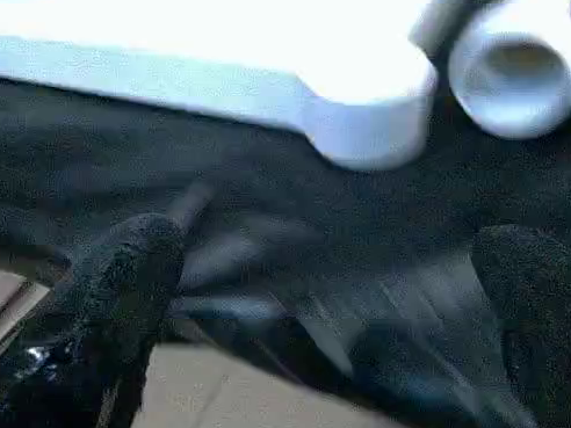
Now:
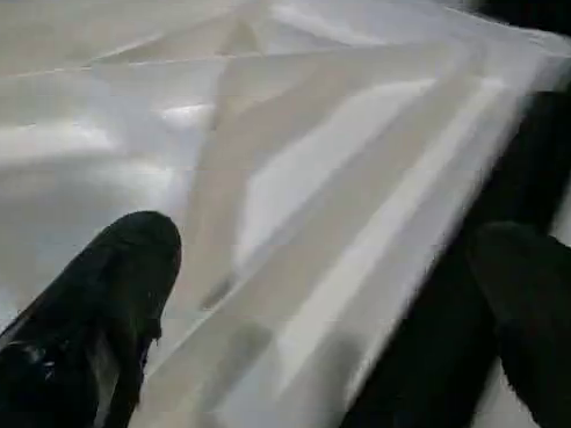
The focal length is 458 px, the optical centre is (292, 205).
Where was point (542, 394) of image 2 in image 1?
on the gripper
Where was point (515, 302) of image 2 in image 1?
on the gripper
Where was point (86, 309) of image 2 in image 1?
on the gripper
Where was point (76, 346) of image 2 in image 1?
on the gripper
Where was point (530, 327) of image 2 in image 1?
on the gripper
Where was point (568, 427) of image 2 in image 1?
on the gripper
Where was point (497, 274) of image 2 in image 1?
on the gripper
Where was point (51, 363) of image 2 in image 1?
on the gripper
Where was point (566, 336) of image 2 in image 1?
on the gripper
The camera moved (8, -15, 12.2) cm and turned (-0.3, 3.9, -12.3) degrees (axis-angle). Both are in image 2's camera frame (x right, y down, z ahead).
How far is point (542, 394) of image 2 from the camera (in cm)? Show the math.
Match in image 1: it moves with the camera, so can't triangulate
Depth ≈ 7.5 cm
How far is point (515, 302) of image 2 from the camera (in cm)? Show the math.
Match in image 1: it moves with the camera, so can't triangulate
Depth ≈ 8.3 cm
